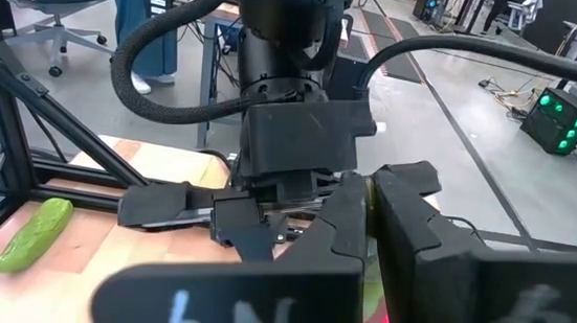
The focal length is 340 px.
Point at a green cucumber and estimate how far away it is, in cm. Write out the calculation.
Pixel: (36, 235)
Edge pixels: (23, 226), (47, 248)
Size in the image = √((47 - 23)² + (248 - 226)²) = 33 px
Real size ≈ 4.3 cm
Distance from the camera = focal length × real size / size in the image = 340 × 4.3 / 33 = 44.3 cm
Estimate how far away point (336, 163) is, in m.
0.16
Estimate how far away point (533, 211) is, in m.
2.36
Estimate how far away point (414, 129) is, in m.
2.94
